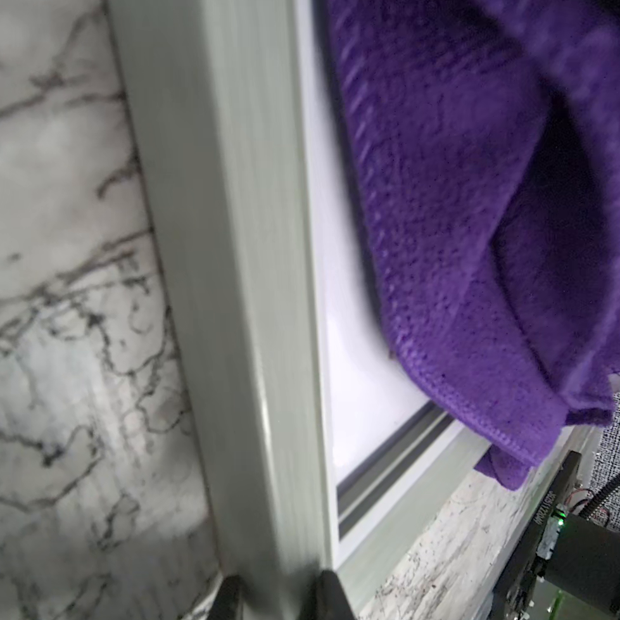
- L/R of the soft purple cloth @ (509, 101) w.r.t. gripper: Right.
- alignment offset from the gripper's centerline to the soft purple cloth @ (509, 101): Right by 4.1cm, then up by 9.0cm.
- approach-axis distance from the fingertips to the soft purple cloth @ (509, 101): 1.7cm.
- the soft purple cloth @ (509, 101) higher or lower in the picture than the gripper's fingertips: Higher.
